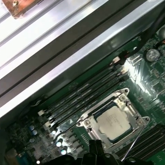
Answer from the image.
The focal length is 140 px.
- Say the depth of the cpu @ column 113, row 120. Report lengths in meters. Roughly is fine. Tell me briefly.
- Roughly 0.21 metres.
- quick q: the cover @ column 87, row 126 under 0.13 metres from the cam? Yes or no?
- No.
- please estimate depth for the spot at pixel column 104, row 117
Report lengths in meters. Roughly is fine. Tell me briefly.
- Maybe 0.21 metres.
- Give me the depth of the spot at pixel column 72, row 32. Report lengths in meters. Roughly is fine. Answer in a sentence.
- It's 0.08 metres away.
- what is distance of the spot at pixel column 46, row 135 to the camera
Report lengths in meters. Roughly is fine. Answer in a sentence.
- The depth is 0.22 metres.
- What distance is the spot at pixel column 29, row 122 from the camera at, in meters? Roughly is fine. Answer in a sentence.
- I'd estimate 0.23 metres.
- Where along the depth axis is the spot at pixel column 52, row 25, counting from the camera, in meters? Roughly is fine. Tell me briefly.
- About 0.26 metres.
